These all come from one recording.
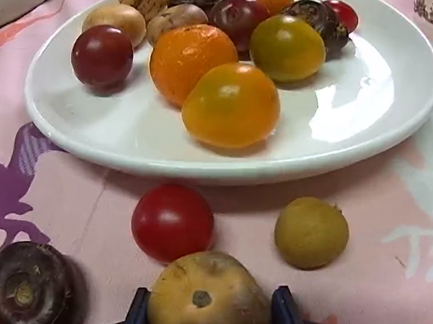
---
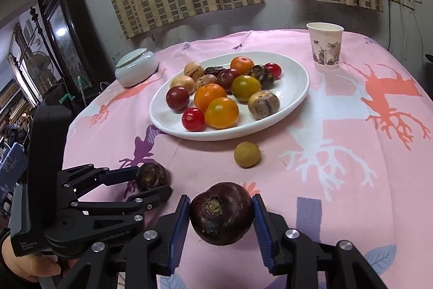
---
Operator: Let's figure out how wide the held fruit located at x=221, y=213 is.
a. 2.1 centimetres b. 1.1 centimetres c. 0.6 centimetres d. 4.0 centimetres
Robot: d
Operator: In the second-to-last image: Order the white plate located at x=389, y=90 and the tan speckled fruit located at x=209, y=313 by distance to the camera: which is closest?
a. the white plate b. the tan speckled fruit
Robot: b
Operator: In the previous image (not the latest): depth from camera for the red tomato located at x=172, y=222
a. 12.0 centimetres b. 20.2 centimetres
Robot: a
